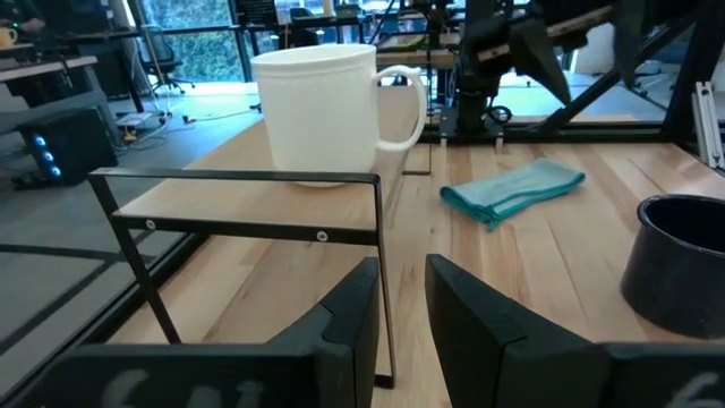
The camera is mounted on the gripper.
how far away is the dark mug at (673, 279) from the camera in this shot
Tell me briefly.

Depth: 300 mm.

Which direction, up or down in its own view, must the hand go to point right at the white mug at (318, 79)? Tell me briefly.

Should be up.

Along the approach direction, how far must the gripper still advance to reach the white mug at (318, 79)? Tell me briefly.

147 mm along the approach axis.

Which direction and how far sideways to align the fingertips with the dark mug at (673, 279)? Reply in plain English.

243 mm to the right to line up with the dark mug at (673, 279).

I'd like to know the vertical offset, gripper frame, from my fingers' line to the dark mug at (673, 279). Answer in a sentence.

That's 103 mm down, gripper frame.

Does the white mug at (318, 79) lie left or right of the jaws? Tell me briefly.

The white mug at (318, 79)? left.

